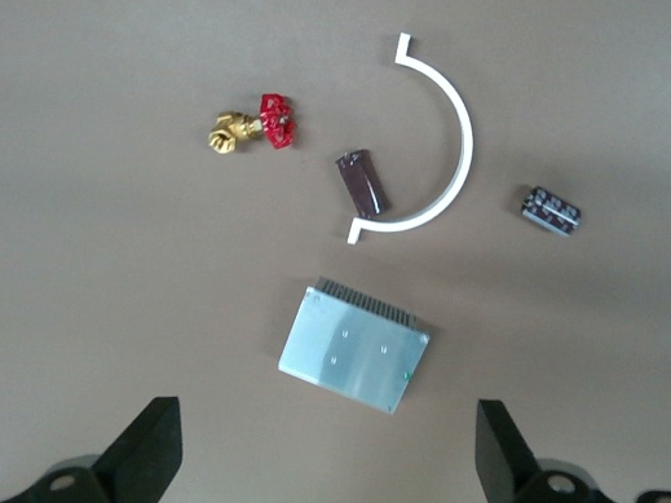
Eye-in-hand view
The vector from the surface at 504,92 to the surface at 105,140 has a length of 39.9 centimetres.
The surface at 105,140 appears at a camera distance of 52.0 centimetres.
Seen from the camera, the surface at 504,92 lies at a depth of 44.8 centimetres.
The distance from the camera to the surface at 495,277 comes out to 50.2 centimetres.
